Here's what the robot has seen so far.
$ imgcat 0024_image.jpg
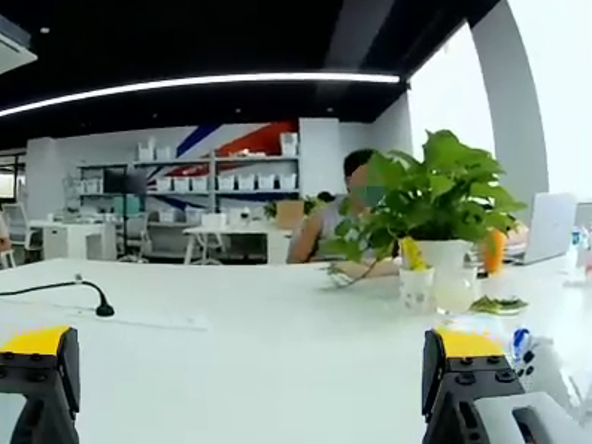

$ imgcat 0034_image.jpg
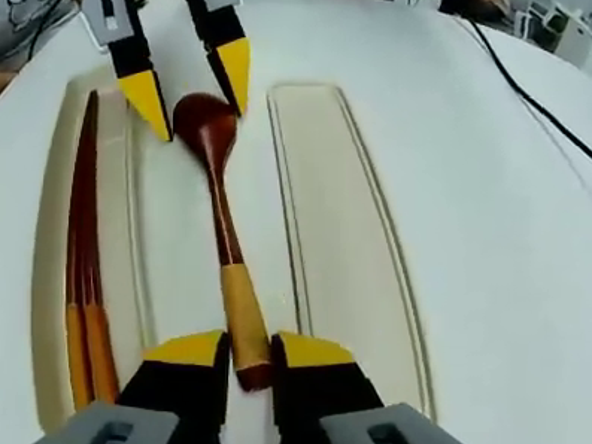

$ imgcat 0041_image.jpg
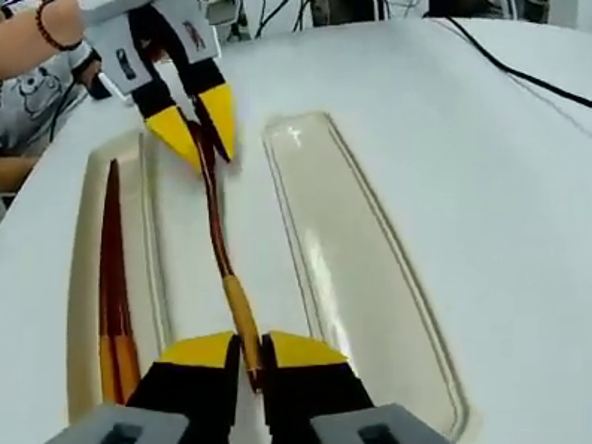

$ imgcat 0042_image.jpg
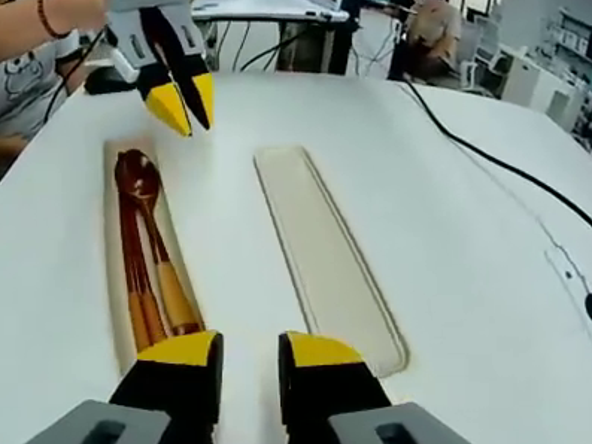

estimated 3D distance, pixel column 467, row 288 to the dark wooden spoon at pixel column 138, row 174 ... 28.5 cm
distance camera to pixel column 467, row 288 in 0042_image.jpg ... 22.0 cm
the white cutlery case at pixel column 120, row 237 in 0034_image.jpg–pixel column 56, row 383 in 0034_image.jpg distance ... 8.1 cm
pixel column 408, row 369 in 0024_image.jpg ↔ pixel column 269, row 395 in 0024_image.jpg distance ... 17.2 cm
